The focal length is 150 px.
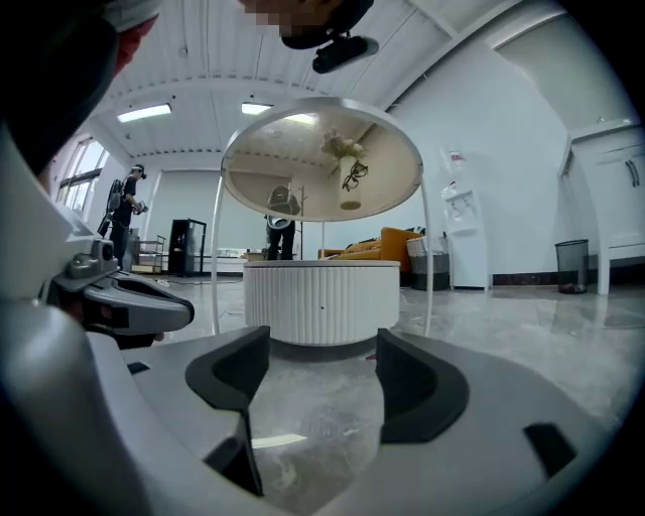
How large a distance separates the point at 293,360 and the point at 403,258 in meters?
1.327

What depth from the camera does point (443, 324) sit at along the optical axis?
0.397 meters

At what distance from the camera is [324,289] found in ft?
0.803

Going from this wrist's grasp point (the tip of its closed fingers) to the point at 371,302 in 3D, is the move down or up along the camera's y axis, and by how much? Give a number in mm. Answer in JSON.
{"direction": "down", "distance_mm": 35}

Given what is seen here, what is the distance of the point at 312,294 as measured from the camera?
244 mm

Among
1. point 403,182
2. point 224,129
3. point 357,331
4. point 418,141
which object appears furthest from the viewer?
point 224,129

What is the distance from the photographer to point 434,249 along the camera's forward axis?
0.965m

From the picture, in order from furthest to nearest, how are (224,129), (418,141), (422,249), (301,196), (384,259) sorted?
(224,129) > (418,141) > (384,259) > (422,249) > (301,196)

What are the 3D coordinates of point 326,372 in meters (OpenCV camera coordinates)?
(0.007, 0.212, 0.233)

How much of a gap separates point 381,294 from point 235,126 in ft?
12.114

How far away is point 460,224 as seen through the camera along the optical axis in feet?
3.125

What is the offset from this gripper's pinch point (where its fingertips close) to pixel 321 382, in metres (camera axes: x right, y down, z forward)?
(0.006, 0.157, 0.099)

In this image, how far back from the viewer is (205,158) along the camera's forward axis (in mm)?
2743

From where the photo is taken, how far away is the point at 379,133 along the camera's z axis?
0.755 feet

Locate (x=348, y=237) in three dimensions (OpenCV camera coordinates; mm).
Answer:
(534, -354, 3104)

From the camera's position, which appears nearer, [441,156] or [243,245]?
[441,156]

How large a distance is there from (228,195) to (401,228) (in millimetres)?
3657

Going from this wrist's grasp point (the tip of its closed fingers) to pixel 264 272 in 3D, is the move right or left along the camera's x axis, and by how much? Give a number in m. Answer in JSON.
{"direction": "left", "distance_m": 0.100}

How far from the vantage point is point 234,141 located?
232mm

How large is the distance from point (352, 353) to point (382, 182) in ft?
1.536

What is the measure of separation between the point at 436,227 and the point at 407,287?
2.515ft

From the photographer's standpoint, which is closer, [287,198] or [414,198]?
[287,198]

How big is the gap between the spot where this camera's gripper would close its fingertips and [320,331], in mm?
151

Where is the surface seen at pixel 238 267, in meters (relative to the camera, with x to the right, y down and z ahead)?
(-1.767, 0.277, 2.958)

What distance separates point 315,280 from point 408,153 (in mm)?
329

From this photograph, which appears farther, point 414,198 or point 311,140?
point 414,198

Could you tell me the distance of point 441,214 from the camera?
1351 mm
